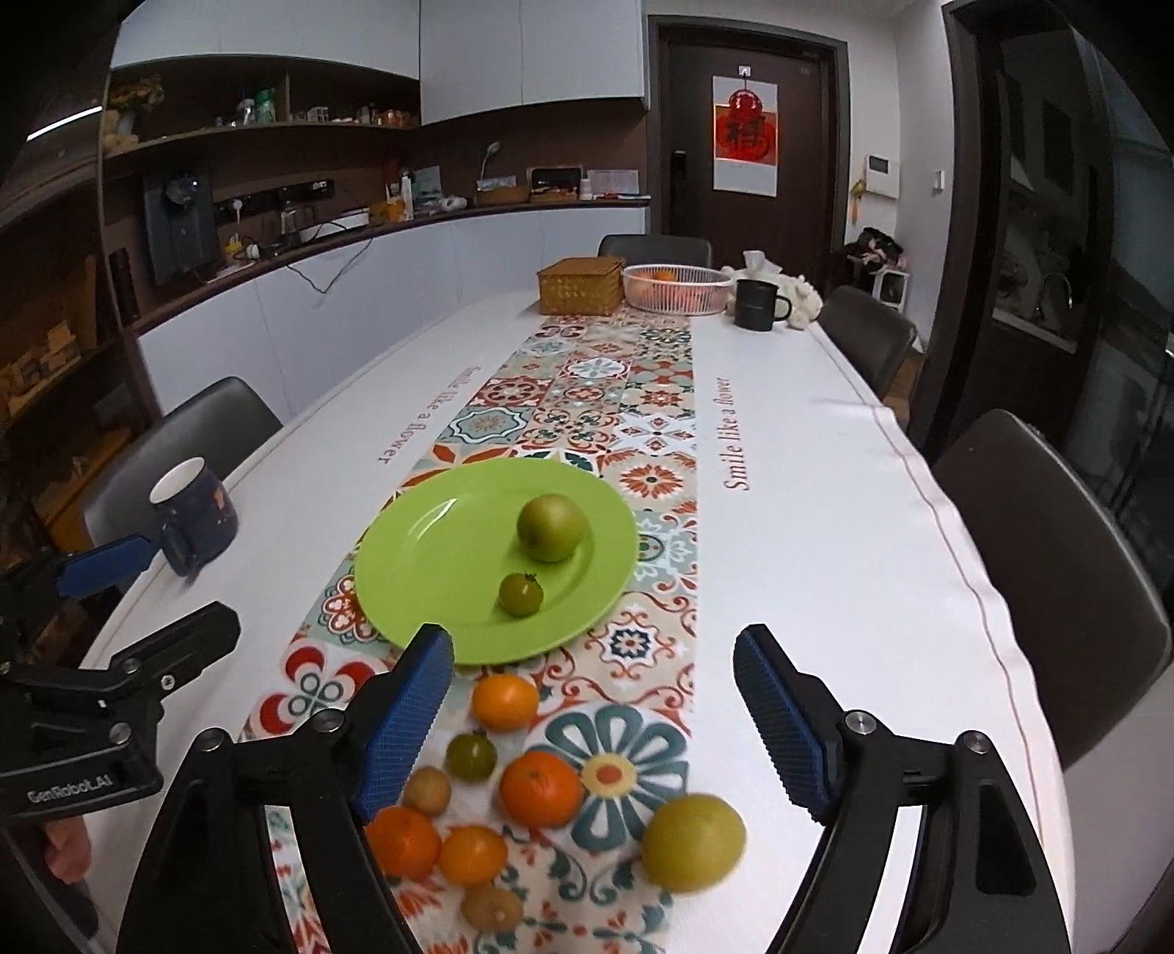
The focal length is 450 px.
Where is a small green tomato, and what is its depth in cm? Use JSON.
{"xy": [519, 593], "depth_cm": 28.7}
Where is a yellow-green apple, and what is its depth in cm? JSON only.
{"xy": [694, 841], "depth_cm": 14.9}
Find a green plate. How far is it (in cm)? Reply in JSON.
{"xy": [441, 566], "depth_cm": 34.0}
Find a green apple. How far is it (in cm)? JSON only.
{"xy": [552, 528], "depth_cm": 32.3}
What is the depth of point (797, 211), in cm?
182.8
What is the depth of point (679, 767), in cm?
21.8
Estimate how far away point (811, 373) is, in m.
0.653
